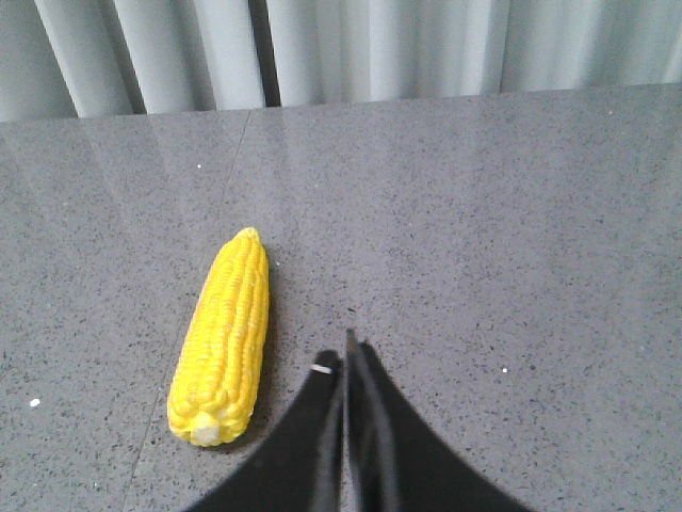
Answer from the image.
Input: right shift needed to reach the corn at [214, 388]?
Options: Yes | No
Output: No
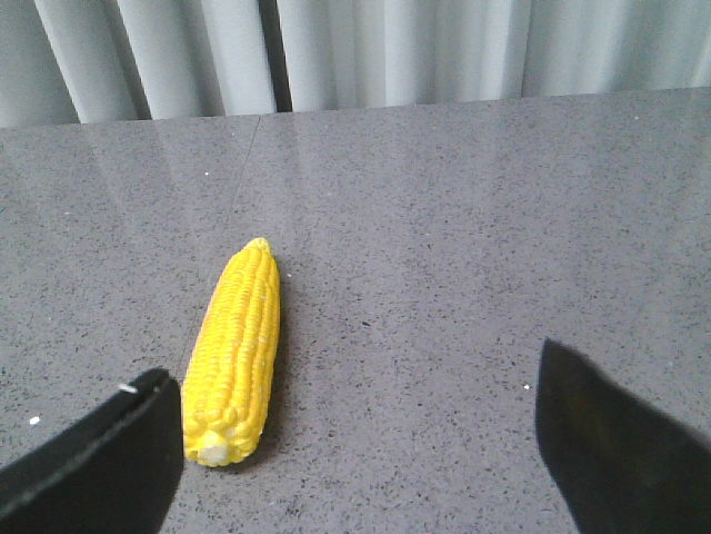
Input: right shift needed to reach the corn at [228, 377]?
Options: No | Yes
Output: No
